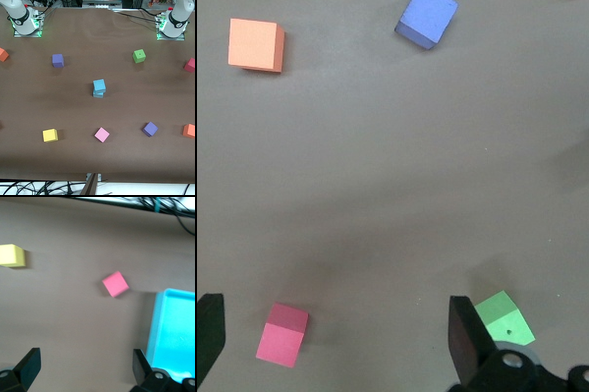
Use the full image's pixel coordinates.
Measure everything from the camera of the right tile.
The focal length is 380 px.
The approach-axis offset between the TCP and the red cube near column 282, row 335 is 371mm.
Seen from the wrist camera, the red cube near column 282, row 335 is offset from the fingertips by 106mm left.
